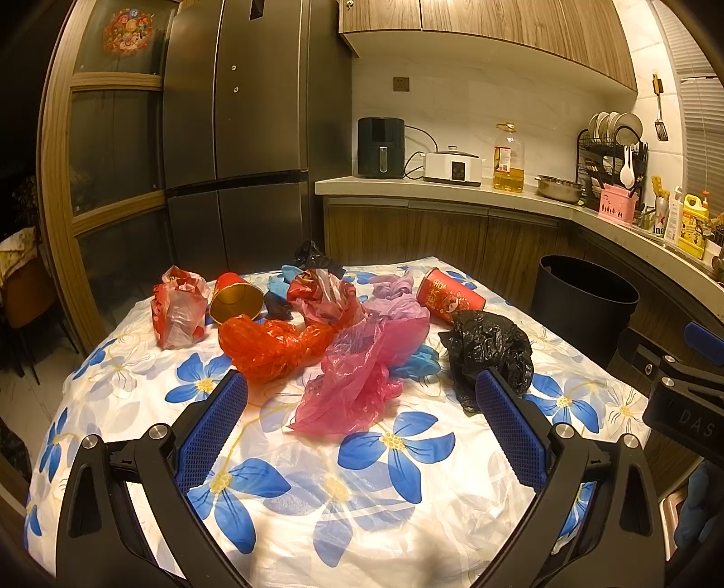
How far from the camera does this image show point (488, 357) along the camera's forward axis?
0.786 feet

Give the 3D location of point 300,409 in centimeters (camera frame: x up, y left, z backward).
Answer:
(-9.2, 4.8, -21.0)

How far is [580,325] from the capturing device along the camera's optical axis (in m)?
0.341

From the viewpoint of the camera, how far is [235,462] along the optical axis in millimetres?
176

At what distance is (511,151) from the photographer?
1.029 meters

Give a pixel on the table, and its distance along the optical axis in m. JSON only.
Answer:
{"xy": [150, 412], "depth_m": 0.201}

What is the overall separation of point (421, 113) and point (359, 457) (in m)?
1.533

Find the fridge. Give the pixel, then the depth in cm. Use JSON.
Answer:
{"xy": [235, 136], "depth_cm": 80.6}

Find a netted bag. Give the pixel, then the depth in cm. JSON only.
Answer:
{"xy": [272, 346], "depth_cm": 24.4}

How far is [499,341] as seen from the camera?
250 mm

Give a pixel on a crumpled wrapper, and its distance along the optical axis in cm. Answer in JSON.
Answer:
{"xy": [179, 308], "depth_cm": 29.2}

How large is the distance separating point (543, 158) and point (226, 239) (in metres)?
1.645

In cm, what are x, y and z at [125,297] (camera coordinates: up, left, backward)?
(-0.6, 104.6, -91.6)

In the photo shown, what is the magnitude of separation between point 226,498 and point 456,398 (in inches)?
9.11

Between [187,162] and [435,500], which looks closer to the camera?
[435,500]

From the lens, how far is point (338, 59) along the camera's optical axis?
3.117 ft

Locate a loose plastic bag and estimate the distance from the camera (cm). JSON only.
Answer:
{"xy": [362, 371], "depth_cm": 20.7}

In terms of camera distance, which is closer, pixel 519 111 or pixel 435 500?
pixel 435 500

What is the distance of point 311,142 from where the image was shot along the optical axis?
0.888m

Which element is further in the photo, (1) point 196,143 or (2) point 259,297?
(1) point 196,143

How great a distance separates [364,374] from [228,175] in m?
0.971

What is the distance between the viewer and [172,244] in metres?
1.108

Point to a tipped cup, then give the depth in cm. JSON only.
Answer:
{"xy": [235, 299], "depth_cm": 37.1}
